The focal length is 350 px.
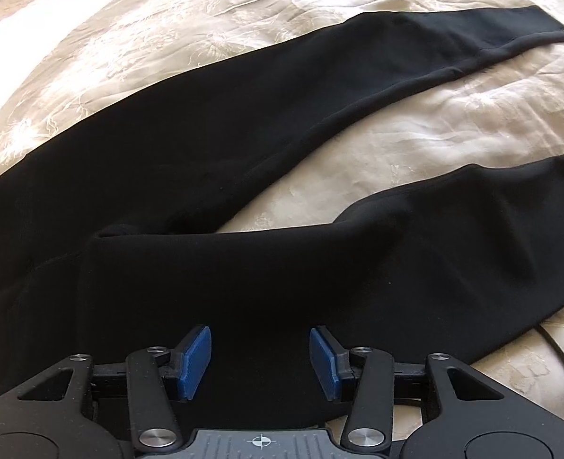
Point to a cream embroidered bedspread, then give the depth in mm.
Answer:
[216, 7], 414 mm

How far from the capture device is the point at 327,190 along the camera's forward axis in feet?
0.846

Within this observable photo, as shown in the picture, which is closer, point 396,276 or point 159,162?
point 396,276

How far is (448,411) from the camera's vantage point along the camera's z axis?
0.210 ft

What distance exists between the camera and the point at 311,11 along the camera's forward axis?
0.371 metres

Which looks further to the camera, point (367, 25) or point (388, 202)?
point (367, 25)

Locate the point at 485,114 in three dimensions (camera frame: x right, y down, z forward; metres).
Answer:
(0.184, -0.106, 0.268)

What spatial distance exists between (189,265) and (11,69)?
68.6cm

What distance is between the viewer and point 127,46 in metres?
0.416

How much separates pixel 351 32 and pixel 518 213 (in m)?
0.241

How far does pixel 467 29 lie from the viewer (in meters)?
0.328

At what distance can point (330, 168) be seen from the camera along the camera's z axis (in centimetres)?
26.6

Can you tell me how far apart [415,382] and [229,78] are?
12.19 inches

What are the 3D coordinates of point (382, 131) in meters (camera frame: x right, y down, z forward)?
(0.083, -0.081, 0.275)

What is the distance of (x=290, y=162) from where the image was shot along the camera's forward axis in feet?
0.884

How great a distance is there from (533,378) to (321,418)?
0.141m

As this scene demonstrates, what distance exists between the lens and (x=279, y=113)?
28.9 cm

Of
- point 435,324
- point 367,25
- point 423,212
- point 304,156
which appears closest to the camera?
point 435,324
